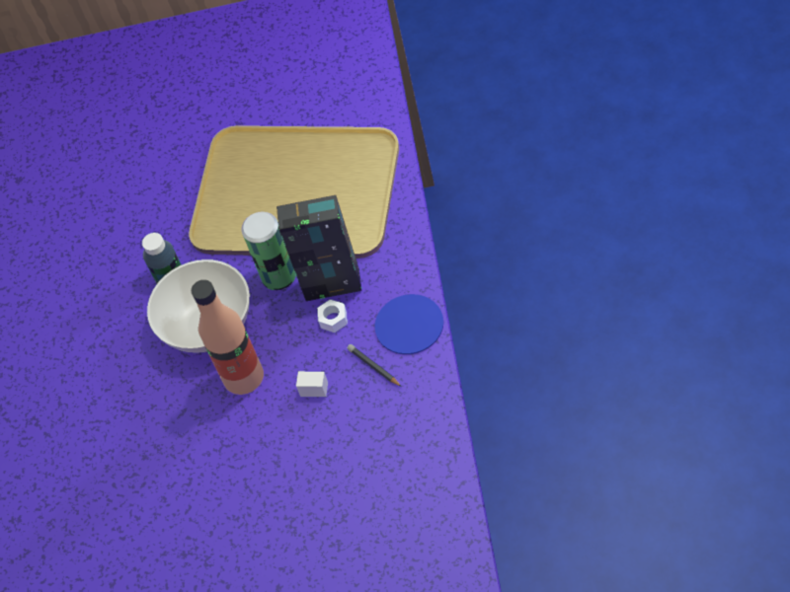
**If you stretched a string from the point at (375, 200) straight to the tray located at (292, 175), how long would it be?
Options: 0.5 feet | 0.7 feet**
0.5 feet

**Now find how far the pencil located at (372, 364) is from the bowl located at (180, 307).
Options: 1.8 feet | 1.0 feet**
1.0 feet

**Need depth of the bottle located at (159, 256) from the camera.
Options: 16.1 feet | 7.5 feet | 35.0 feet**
7.5 feet

